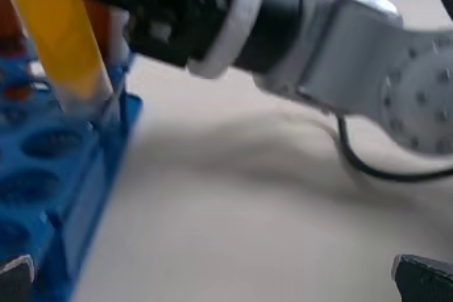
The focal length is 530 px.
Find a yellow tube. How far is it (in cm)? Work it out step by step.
Location: (54, 16)
Edge pixels: (31, 35), (85, 11)
Size in the image = √((85 - 31)² + (35 - 11)²) = 59 px
Physical size ≈ 2.6 cm
Distance from the camera = focal length · physical size / size in the image = 530 · 2.6 / 59 = 23.4 cm
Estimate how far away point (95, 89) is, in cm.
24.9
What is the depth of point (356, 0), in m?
0.235
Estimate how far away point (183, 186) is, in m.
0.283
